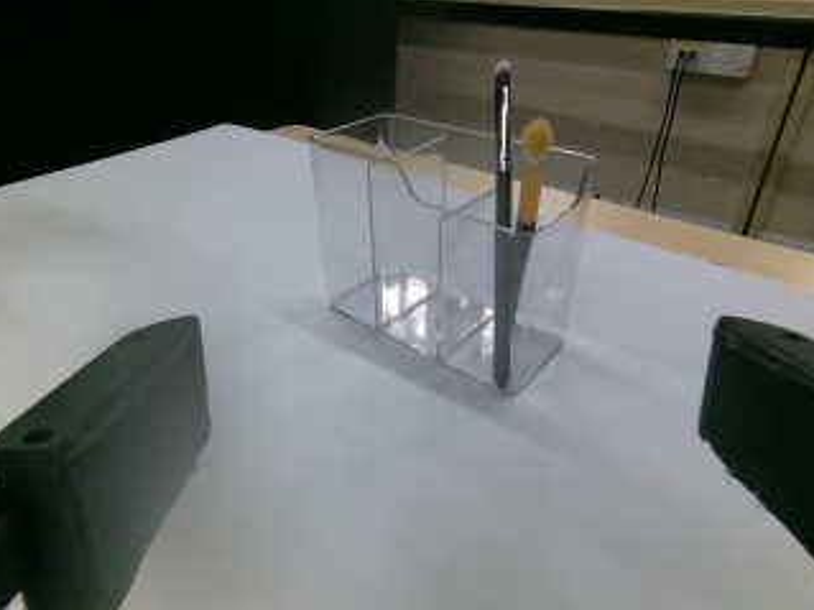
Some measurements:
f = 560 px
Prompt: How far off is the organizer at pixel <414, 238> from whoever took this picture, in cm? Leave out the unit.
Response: 25

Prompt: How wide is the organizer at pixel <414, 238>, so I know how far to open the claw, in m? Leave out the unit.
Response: 0.13

